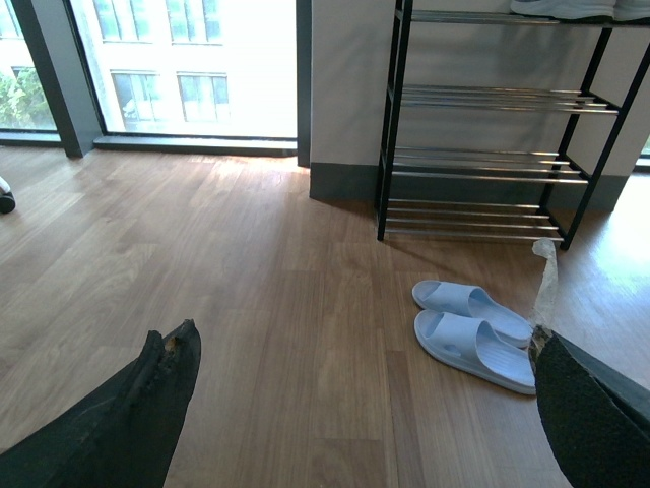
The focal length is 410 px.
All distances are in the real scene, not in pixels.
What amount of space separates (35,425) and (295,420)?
392mm

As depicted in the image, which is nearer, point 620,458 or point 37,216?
point 620,458

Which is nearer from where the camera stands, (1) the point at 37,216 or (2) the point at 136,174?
(1) the point at 37,216

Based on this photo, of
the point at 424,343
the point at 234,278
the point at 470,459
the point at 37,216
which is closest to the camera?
the point at 470,459

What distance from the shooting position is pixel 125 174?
1.394m

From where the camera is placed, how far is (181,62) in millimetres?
1569

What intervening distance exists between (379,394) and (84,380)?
494mm

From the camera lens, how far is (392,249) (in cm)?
102.1

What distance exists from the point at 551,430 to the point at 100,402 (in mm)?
92

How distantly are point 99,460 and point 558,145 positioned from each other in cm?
135.4

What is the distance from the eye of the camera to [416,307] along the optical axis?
83.7cm

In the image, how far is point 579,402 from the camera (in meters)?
0.080

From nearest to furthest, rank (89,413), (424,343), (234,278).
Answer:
1. (89,413)
2. (424,343)
3. (234,278)

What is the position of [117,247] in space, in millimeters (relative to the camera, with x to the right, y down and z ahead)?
(-518, -5, 1009)

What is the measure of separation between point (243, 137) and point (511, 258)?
3.743 ft

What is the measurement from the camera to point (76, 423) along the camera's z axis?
0.215 ft

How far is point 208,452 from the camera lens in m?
0.589

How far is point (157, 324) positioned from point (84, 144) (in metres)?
1.121

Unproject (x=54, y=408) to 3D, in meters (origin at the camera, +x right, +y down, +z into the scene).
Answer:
(-0.425, 0.249, 0.631)

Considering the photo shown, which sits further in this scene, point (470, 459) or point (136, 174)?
point (136, 174)

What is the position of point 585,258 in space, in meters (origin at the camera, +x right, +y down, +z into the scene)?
(0.650, 0.023, 1.001)

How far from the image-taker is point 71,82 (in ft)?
4.810

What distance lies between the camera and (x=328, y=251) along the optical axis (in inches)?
39.62
